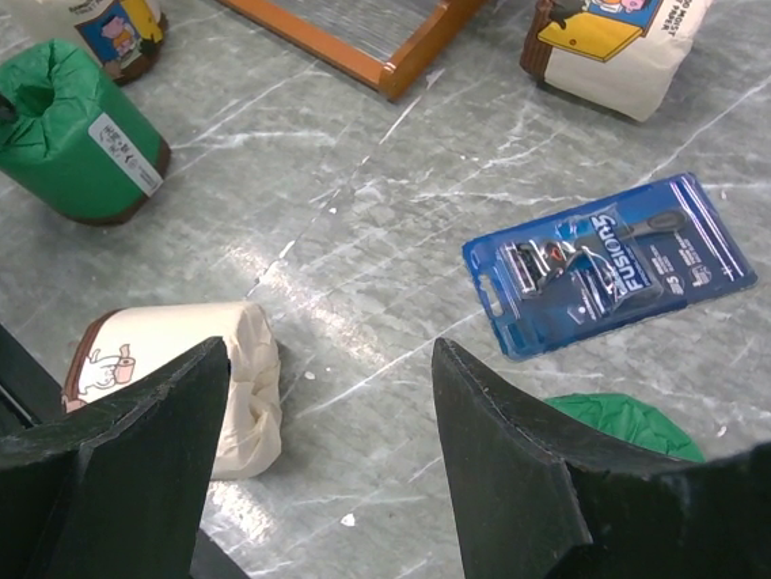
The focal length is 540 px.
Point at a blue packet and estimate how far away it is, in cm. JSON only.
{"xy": [563, 277], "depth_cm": 40.3}
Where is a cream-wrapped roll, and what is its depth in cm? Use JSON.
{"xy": [97, 6], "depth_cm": 46.2}
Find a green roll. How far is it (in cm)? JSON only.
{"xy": [82, 148], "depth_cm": 39.3}
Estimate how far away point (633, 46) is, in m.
0.38
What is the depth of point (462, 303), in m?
0.42
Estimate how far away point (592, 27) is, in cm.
38.7
